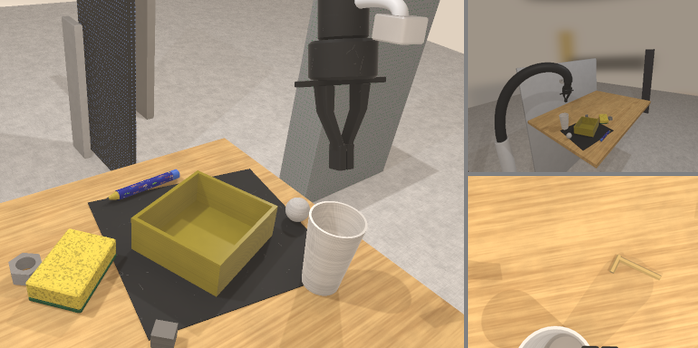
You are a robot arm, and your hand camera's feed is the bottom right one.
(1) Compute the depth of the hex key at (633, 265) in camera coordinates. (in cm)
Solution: 36
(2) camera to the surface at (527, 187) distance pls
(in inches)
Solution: 16
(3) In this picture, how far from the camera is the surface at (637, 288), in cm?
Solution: 36
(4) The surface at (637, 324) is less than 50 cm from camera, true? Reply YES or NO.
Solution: YES
